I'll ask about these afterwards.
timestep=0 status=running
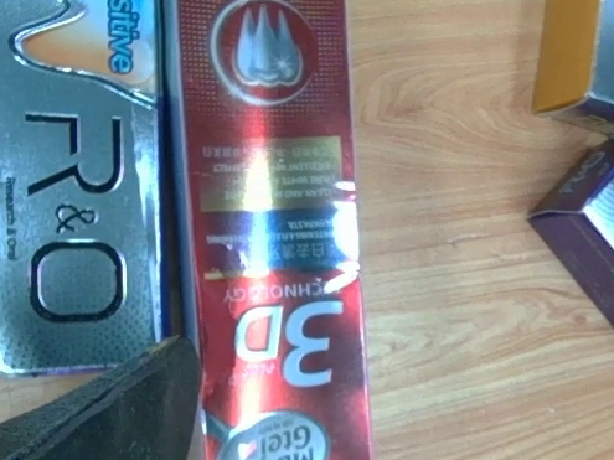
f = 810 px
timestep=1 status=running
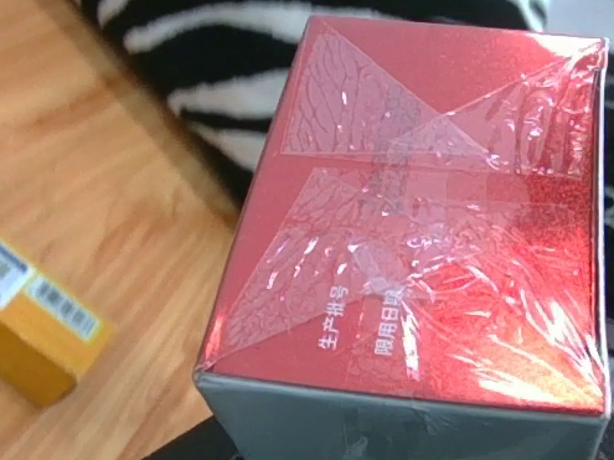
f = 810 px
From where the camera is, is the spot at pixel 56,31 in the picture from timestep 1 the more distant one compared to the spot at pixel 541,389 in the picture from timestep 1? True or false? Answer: true
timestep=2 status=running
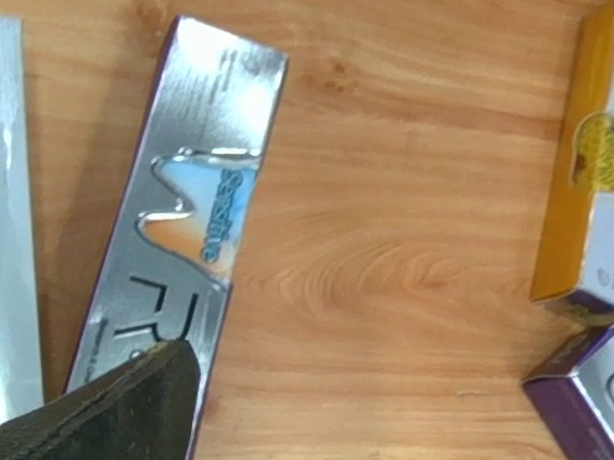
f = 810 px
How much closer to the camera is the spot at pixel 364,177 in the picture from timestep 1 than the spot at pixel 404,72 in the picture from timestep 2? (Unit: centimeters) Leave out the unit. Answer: 33.0
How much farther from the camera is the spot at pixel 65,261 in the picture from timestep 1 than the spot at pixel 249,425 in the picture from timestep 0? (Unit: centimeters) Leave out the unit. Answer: 29.0
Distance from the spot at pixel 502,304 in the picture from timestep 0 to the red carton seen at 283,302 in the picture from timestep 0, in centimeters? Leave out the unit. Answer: 10.8
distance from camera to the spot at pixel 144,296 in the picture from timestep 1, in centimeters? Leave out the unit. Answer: 57.6
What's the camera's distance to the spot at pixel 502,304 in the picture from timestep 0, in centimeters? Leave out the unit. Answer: 32.6
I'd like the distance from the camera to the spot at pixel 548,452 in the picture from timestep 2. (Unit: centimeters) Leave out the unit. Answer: 39.3
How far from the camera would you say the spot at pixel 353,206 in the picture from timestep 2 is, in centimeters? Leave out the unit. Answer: 39.1
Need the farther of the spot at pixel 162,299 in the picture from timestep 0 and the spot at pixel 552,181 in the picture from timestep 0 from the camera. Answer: spot at pixel 552,181 in the picture from timestep 0
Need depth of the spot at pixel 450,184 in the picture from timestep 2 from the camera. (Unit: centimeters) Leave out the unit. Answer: 41.4
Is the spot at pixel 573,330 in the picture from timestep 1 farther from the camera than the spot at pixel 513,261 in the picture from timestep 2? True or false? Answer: false
